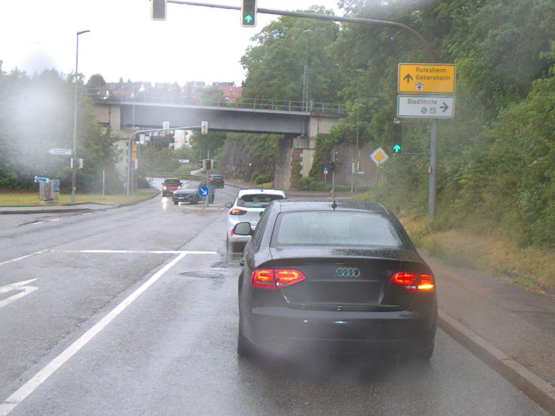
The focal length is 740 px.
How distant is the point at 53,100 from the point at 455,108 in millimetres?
49487

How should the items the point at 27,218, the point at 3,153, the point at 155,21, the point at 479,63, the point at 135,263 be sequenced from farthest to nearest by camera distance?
1. the point at 3,153
2. the point at 27,218
3. the point at 479,63
4. the point at 155,21
5. the point at 135,263

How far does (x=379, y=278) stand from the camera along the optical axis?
5.82 m

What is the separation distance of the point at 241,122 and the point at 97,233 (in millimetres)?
56708

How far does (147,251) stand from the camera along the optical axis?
1723 cm

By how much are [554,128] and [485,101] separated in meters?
9.51

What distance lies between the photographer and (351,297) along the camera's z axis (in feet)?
19.2

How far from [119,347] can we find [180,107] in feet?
234

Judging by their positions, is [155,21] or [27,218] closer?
[155,21]

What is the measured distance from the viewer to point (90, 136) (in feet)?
213

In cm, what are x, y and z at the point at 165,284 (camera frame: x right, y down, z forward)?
(-174, 113, 1149)

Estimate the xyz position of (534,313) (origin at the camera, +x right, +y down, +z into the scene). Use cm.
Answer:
(313, 122, 900)

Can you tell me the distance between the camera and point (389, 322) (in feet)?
18.9

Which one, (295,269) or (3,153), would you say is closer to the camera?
(295,269)

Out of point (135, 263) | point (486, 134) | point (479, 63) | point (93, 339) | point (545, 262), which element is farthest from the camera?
point (479, 63)

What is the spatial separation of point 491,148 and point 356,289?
14.9 metres

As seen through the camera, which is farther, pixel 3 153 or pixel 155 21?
pixel 3 153

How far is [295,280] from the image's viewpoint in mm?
5866

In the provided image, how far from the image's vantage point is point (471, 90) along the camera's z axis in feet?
66.9

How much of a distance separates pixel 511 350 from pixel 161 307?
4.43 metres

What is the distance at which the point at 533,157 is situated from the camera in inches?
554

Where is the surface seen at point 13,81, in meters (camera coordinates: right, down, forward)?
(-24.76, -11.36, 69.08)

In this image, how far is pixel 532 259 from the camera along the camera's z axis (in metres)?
13.1
